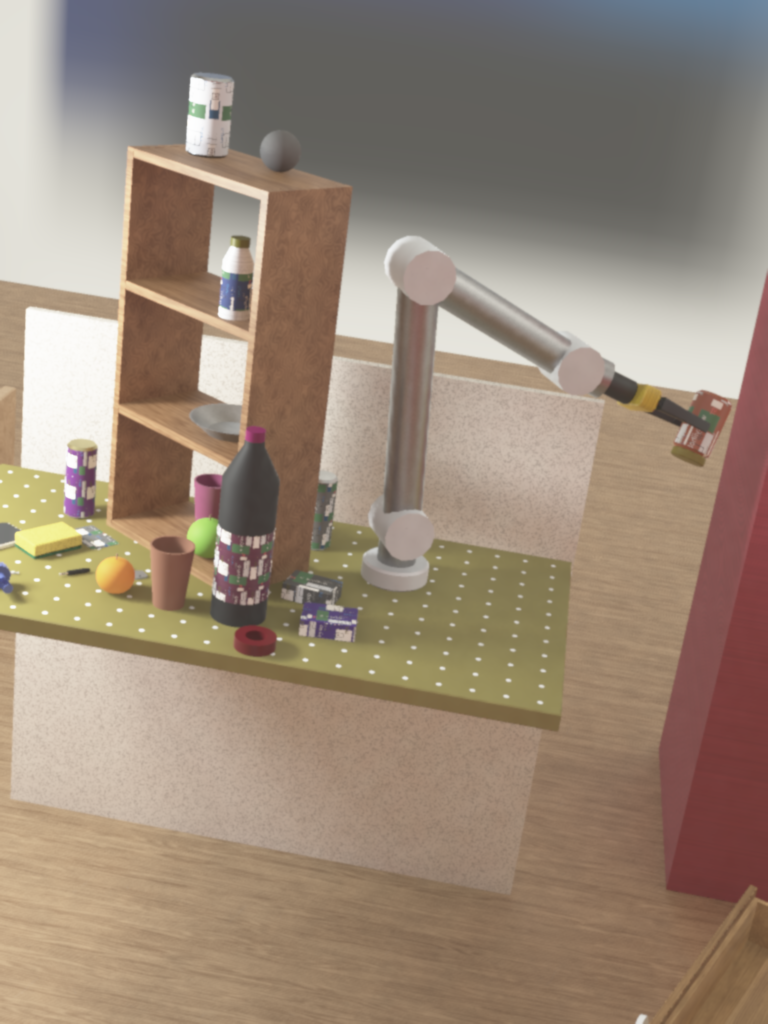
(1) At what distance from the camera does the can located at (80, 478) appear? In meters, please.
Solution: 2.56 metres
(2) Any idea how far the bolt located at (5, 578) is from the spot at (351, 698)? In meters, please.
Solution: 0.93 metres
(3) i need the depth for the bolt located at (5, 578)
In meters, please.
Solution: 2.29 metres
